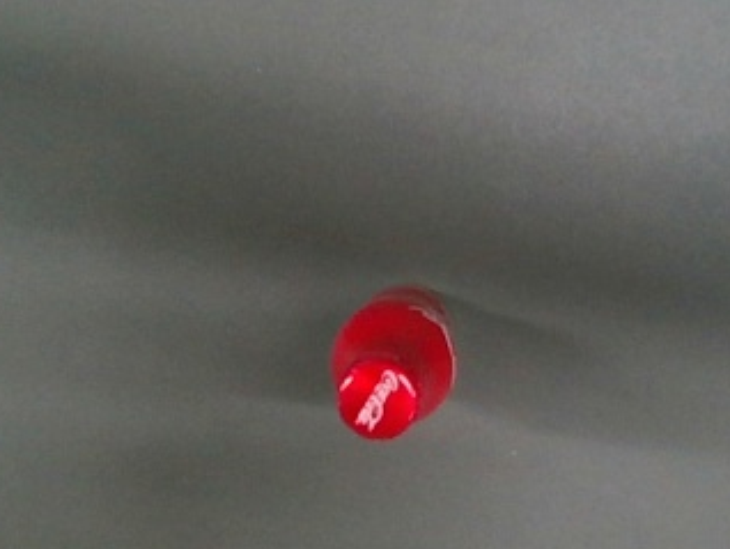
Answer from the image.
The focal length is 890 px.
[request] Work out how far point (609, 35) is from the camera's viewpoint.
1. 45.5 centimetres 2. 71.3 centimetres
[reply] 1
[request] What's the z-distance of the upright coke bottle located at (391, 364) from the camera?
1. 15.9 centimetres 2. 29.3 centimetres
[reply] 2
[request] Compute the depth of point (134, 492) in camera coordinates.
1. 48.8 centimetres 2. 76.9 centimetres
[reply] 1
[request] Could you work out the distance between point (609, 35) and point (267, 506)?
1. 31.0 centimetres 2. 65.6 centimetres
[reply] 1
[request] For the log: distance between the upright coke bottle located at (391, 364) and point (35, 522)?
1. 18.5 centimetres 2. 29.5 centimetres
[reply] 2
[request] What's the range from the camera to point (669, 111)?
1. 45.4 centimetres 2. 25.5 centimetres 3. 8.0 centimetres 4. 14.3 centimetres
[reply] 1
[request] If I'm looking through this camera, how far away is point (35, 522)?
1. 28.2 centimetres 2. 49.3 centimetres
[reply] 2
